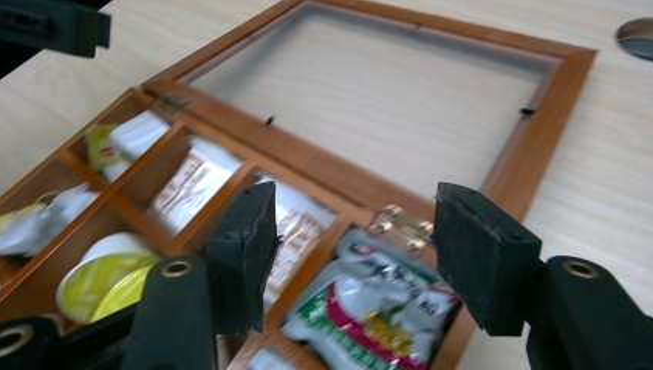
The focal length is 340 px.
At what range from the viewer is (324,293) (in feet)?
0.47

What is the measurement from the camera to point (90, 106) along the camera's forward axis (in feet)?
1.05

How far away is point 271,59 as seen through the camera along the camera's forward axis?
306mm

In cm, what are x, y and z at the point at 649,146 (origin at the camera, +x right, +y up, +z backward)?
(19.4, 2.3, -20.1)

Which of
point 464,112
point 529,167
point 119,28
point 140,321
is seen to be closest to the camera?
point 140,321

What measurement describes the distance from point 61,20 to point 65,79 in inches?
9.52

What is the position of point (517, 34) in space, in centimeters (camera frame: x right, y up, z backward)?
(13.9, 10.9, -24.3)

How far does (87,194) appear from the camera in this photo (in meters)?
0.20

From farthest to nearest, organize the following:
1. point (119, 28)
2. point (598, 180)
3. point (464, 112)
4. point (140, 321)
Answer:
1. point (119, 28)
2. point (464, 112)
3. point (598, 180)
4. point (140, 321)

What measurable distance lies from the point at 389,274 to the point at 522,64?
202 mm

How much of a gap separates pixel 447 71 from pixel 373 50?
67 mm

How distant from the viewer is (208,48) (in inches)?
10.63

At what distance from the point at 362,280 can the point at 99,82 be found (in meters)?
0.35

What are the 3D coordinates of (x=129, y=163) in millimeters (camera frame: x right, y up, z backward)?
(-126, 14, -213)

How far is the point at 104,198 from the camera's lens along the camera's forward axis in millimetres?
189

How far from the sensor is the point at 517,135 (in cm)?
18.3

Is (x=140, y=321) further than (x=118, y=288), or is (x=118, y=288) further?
(x=118, y=288)

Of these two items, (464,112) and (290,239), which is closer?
(290,239)

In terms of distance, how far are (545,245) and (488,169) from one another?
55 mm

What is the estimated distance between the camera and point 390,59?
0.28m

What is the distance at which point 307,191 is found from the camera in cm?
16.6

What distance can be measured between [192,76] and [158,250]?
0.14 meters
